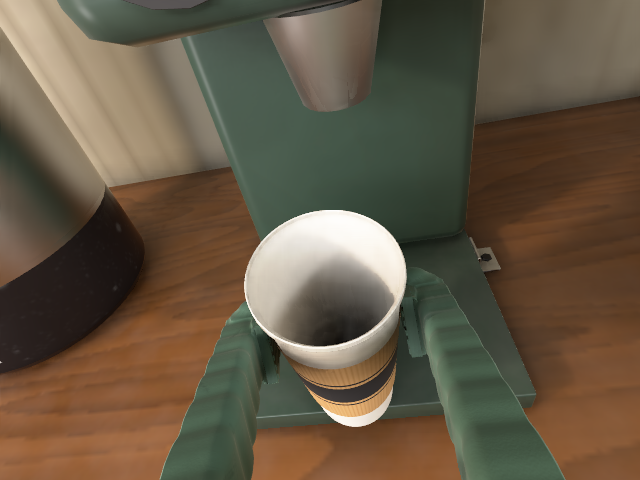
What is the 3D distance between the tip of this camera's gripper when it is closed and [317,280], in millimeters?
27

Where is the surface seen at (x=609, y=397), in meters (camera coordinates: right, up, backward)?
(0.195, -0.106, -0.256)

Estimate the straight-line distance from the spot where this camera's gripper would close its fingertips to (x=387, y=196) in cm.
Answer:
13.6

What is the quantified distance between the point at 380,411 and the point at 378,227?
114 mm

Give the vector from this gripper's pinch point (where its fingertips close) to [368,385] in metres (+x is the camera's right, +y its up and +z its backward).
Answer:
(0.014, -0.025, 0.041)

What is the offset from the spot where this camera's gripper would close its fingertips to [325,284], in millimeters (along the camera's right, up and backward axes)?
(-7, 18, -14)

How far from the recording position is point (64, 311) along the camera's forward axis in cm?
35.9

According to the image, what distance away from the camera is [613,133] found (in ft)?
1.551

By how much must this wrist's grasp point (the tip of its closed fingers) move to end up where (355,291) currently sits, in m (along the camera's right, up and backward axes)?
(0.012, 0.014, -0.014)

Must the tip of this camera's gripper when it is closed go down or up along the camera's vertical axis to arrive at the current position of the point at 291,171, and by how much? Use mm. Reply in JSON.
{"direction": "up", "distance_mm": 102}

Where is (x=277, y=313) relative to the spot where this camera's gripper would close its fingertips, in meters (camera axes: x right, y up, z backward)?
(-0.034, 0.006, 0.016)

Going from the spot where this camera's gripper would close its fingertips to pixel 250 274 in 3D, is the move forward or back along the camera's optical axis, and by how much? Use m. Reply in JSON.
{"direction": "back", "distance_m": 0.037}

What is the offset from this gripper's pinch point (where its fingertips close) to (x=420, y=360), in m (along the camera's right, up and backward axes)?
(0.064, -0.042, -0.051)

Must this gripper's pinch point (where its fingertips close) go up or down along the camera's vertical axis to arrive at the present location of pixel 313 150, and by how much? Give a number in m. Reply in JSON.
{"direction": "up", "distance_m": 0.116}

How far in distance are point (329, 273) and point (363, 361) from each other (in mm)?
80

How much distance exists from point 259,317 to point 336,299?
8.9 cm

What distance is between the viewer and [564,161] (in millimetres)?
450

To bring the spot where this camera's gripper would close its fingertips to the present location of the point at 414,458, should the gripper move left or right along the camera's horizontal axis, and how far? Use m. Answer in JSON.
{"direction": "right", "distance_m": 0.052}

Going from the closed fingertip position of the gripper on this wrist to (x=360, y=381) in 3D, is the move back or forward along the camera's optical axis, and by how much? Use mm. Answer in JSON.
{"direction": "back", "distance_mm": 48}

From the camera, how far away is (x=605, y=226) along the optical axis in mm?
366
